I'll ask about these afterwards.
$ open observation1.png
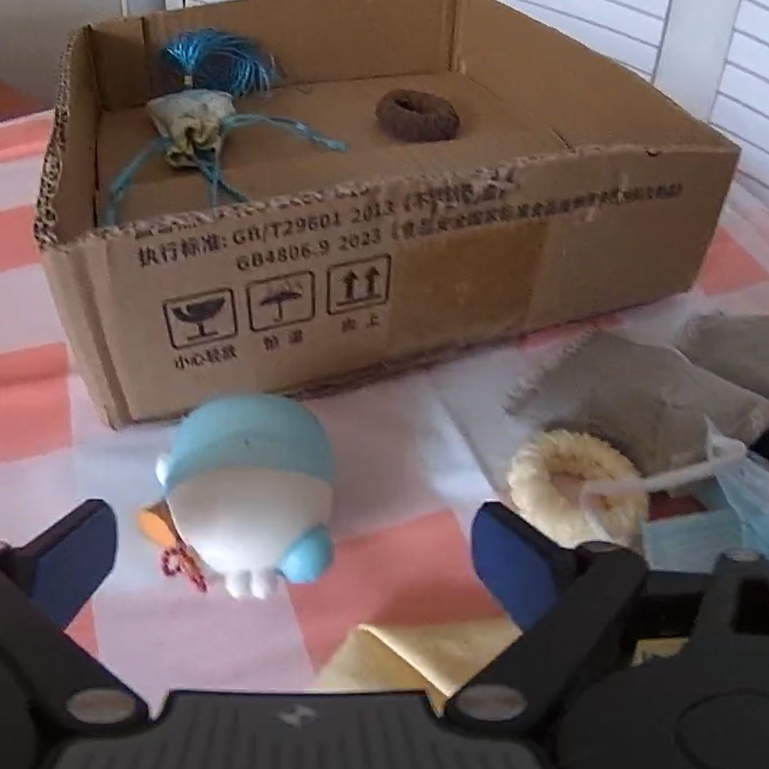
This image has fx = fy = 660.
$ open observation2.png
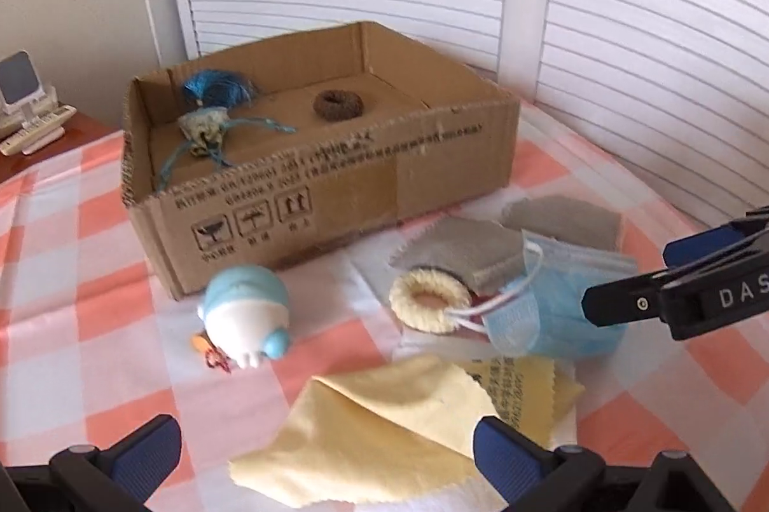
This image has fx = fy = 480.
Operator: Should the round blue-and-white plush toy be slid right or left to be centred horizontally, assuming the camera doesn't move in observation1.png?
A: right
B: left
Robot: A
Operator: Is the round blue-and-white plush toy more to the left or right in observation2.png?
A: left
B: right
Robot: A
